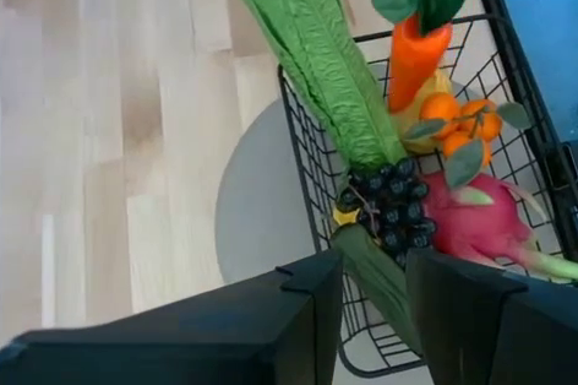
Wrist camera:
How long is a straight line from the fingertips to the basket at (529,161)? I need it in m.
0.430 m

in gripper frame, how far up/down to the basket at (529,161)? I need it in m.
0.058 m down

